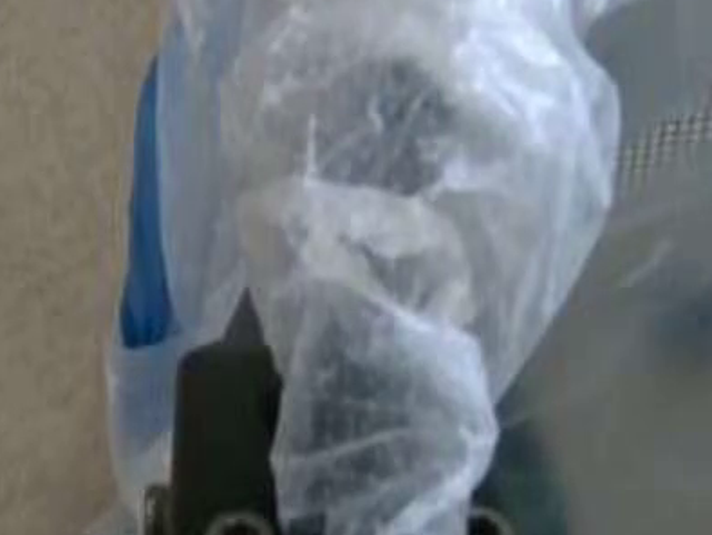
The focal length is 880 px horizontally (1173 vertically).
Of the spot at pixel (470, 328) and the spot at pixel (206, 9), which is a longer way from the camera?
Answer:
the spot at pixel (206, 9)
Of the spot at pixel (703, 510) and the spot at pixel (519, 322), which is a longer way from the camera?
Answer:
the spot at pixel (703, 510)
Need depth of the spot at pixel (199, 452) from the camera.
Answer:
11.5 cm
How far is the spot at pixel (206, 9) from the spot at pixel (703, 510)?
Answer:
19.6 cm
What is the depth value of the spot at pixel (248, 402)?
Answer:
11.8 cm
